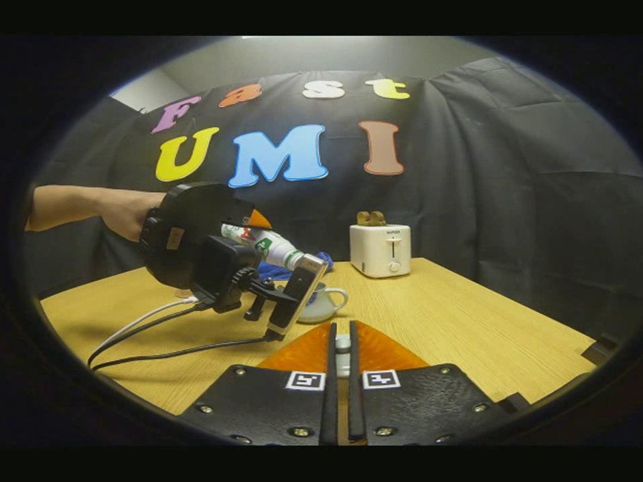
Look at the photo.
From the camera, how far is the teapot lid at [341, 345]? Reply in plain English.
About 10.2 cm.
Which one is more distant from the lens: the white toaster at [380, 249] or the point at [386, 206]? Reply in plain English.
I'd go with the point at [386, 206].
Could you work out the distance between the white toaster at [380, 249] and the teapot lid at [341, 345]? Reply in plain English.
Around 41.1 cm.
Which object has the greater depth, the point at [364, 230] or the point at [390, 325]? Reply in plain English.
Looks like the point at [364, 230].
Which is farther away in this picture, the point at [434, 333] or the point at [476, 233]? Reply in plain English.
The point at [476, 233], I'd say.
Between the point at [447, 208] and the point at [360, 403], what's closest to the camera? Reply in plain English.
The point at [360, 403] is nearer.
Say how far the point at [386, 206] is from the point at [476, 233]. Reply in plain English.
Somewhere around 37.2 cm.
